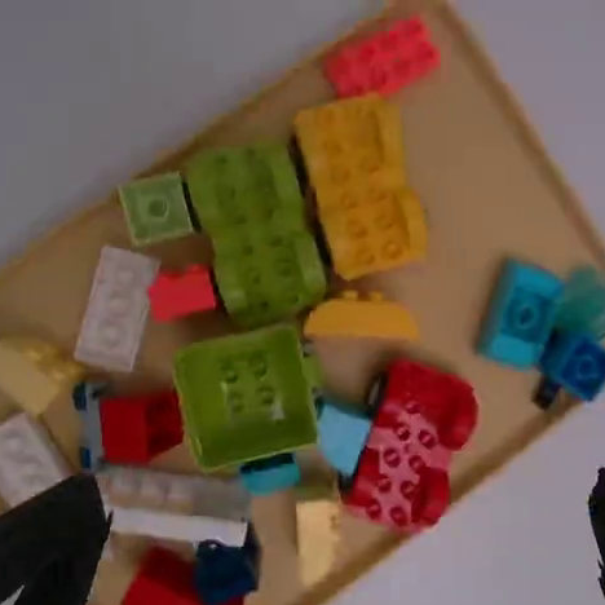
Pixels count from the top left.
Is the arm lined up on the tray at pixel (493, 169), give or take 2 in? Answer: No.
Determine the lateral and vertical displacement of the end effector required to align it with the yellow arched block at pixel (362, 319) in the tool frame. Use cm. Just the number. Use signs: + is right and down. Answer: 0.7, 5.0
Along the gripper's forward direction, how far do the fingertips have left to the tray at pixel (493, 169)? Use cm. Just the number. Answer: 25.0
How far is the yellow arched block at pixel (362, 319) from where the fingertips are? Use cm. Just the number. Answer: 18.2
